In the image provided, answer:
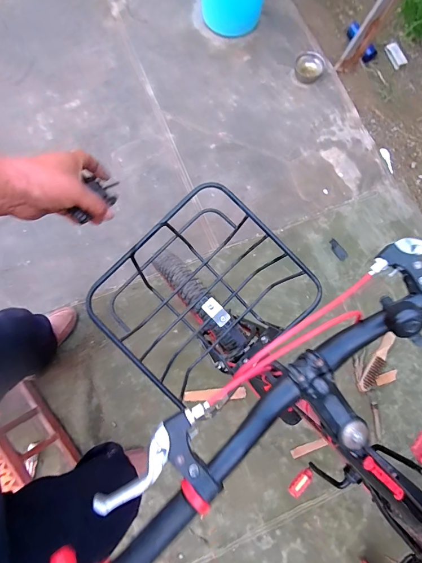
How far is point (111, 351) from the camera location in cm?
111.4

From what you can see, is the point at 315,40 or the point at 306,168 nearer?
the point at 306,168

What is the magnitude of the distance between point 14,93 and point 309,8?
52.17 inches

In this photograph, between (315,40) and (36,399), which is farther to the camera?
(315,40)

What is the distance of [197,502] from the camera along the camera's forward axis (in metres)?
0.291

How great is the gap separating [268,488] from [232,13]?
173.2 centimetres

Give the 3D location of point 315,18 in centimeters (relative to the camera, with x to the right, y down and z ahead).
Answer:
(45.5, -114.8, 142.0)

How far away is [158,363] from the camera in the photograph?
1123 millimetres

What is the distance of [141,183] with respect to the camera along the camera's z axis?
127.4cm

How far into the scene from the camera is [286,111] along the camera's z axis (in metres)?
1.326

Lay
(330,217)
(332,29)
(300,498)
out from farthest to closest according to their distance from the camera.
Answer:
(332,29), (330,217), (300,498)

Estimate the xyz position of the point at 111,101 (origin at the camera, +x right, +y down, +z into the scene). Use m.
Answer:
(-0.413, -0.747, 1.347)

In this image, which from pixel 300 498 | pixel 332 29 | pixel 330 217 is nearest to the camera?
pixel 300 498

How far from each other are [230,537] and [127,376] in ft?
1.961

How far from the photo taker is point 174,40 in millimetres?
1409

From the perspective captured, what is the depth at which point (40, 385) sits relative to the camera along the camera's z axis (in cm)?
107.7

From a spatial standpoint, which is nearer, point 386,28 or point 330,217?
point 330,217

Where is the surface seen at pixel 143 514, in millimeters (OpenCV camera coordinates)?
(-204, 706, 984)

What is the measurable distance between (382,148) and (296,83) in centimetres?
44.3

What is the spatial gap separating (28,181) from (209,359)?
2.987 feet

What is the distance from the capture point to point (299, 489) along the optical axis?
1023 mm

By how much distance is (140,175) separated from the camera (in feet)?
4.209

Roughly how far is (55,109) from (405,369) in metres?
1.677
